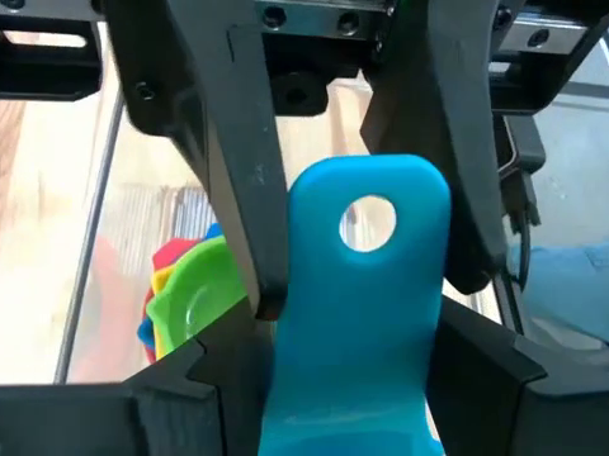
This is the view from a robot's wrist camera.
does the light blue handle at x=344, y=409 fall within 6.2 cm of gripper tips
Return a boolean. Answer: true
